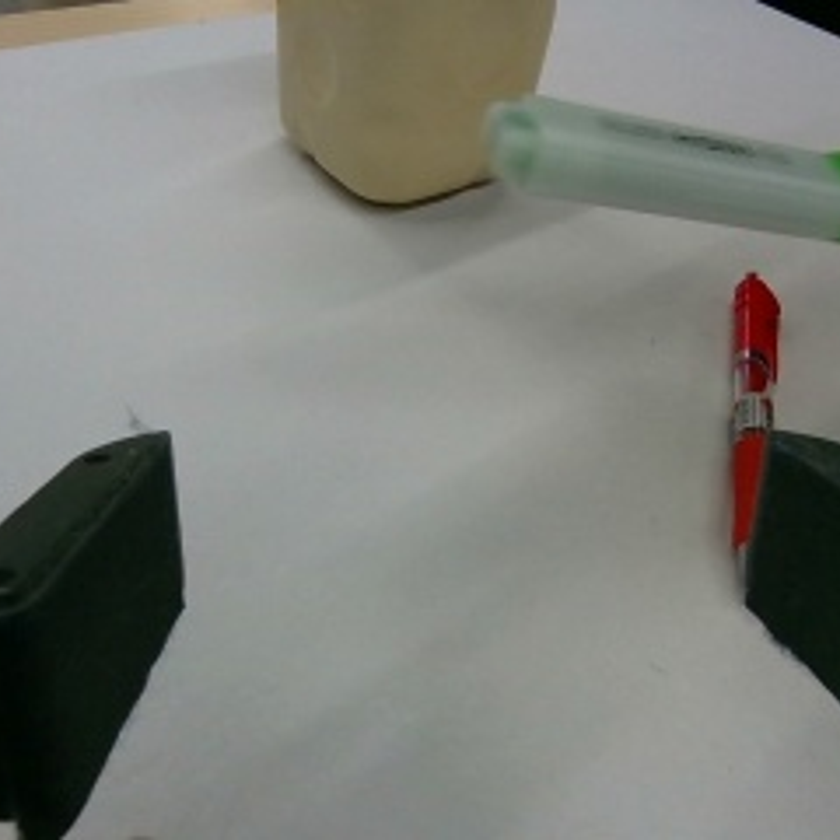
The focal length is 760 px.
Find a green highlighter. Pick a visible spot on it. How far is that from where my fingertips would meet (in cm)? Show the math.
Where the fingertips would meet: pixel (470, 470), depth ~ 11.4 cm
Green highlighter: pixel (579, 152), depth ~ 15.2 cm
Ahead = object depth - fingertip depth = 15.2 - 11.4 = 3.8 cm
Right of the fingertips ~ 2.5 cm
Down from the fingertips ~ -6.1 cm
Distance = sqrt(ahead**2 + right**2 + down**2) = sqrt(3.8**2 + 2.5**2 + (-6.1)**2) = 7.6 cm
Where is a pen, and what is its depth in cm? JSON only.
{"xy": [754, 306], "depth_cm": 27.0}
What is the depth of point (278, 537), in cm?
19.2
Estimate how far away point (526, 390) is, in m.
0.241
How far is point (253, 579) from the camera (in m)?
0.183
